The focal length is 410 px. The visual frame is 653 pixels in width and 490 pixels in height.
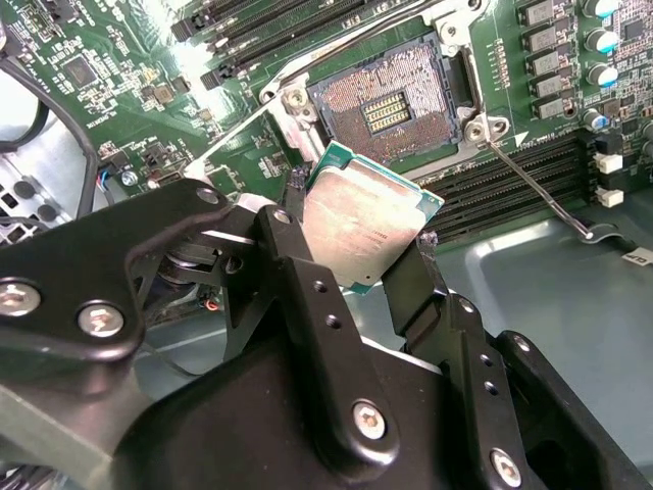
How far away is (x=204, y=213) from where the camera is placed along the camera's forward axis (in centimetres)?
10.2

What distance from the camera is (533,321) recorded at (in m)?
0.185

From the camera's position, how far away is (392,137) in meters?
0.193

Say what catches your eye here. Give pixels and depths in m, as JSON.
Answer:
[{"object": "cpu", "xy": [373, 203], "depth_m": 0.141}]

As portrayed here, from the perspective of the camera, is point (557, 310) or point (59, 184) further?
point (59, 184)

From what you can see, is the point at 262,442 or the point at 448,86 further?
the point at 448,86

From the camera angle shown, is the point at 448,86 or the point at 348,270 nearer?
the point at 348,270

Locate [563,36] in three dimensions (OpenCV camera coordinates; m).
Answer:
(0.100, -0.086, 0.168)

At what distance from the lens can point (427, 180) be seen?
0.682 ft

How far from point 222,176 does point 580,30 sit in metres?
0.174

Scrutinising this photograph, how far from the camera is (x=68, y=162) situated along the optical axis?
22.2cm

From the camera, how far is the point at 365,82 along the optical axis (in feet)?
0.586

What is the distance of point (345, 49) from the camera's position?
0.155 metres

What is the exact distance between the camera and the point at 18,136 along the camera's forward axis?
0.206m

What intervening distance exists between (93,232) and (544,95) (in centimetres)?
18.5

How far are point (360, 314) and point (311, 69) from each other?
130 mm

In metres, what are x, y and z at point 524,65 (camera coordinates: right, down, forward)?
(0.088, -0.077, 0.176)

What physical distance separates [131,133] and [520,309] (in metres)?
0.207
